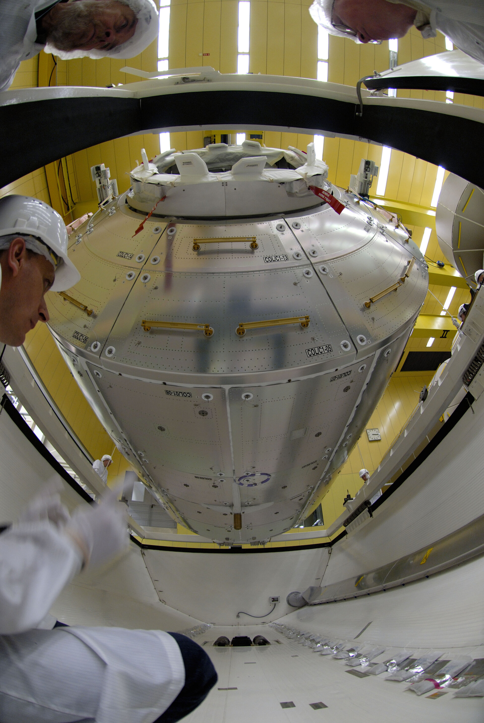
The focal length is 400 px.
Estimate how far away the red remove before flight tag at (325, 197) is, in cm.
359.2
